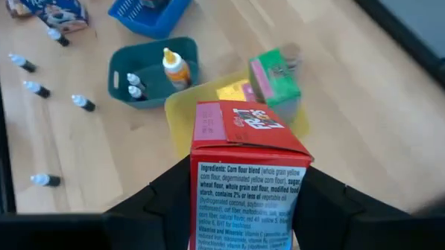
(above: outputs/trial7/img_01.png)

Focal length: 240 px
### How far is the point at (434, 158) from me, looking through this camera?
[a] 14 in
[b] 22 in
[a]

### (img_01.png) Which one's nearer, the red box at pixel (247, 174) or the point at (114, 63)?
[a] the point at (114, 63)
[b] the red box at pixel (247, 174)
[b]

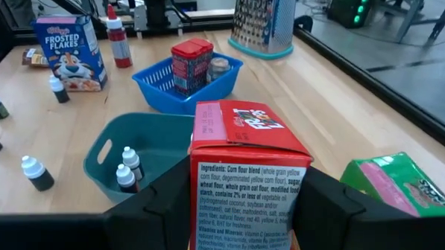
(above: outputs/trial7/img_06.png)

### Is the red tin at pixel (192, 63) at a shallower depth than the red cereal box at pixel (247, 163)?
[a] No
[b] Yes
[a]

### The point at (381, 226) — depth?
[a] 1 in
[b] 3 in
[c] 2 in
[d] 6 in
[c]

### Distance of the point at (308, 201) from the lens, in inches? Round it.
3 in

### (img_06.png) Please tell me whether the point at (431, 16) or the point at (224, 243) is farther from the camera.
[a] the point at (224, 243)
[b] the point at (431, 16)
[b]

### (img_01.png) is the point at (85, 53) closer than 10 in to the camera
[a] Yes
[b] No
[b]

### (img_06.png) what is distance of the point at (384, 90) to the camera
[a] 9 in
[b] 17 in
[b]

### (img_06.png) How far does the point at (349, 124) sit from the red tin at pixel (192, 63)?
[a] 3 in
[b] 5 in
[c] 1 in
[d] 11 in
[d]

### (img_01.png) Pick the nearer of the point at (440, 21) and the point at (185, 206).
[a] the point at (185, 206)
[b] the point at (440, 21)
[a]

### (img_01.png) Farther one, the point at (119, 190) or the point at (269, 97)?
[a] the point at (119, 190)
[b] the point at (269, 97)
[a]

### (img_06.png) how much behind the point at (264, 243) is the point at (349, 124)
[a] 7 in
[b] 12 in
[b]

